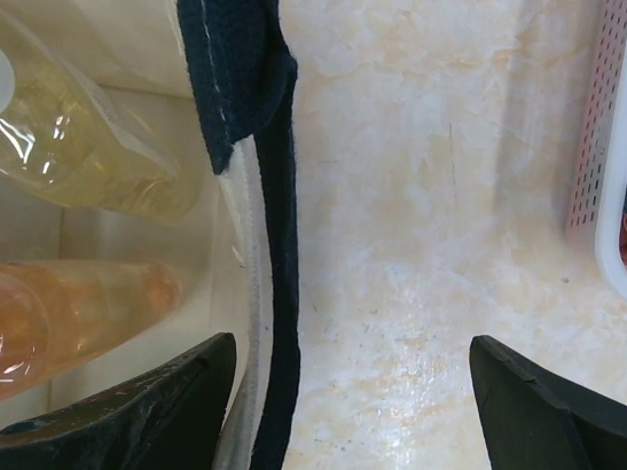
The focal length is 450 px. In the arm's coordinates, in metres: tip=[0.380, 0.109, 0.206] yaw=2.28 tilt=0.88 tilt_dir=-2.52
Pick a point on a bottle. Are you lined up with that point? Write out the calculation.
Bottle: pixel (70, 149)
Going straight down, the gripper lands at: (327, 305)
Error right in the picture ≈ -0.112 m
Error up in the picture ≈ 0.071 m
Picture right, in the arm's axes = (cos(yaw), sin(yaw)) = (cos(2.28), sin(2.28)) = (-0.651, 0.759)
Picture up, in the arm's axes = (-sin(yaw), cos(yaw)) = (-0.759, -0.651)
Move = error right · picture right + error up · picture up = -0.112 · (-0.651, 0.759) + 0.071 · (-0.759, -0.651) = (0.019, -0.131) m
Target = tip + move = (0.380, 0.109) + (0.019, -0.131) = (0.399, -0.022) m
Length of the move = √(0.019² + (-0.131)²) = 0.132 m
Lined up (within 0.02 m)? 0.132 ≥ 0.02, so no
